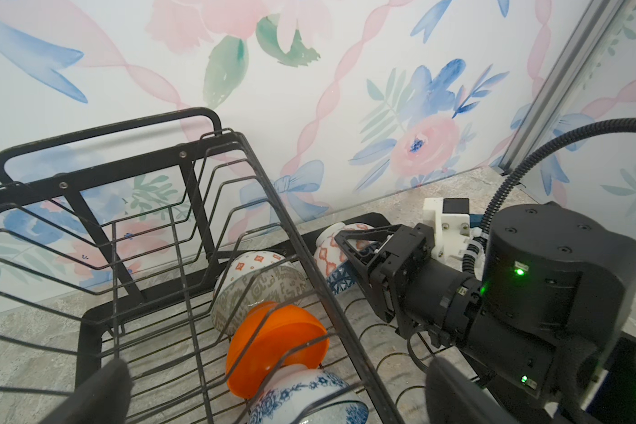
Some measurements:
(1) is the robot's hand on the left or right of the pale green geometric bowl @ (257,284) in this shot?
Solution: Right
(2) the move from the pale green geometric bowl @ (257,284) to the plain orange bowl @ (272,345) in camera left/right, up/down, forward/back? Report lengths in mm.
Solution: Right: 17 millimetres, down: 50 millimetres and back: 26 millimetres
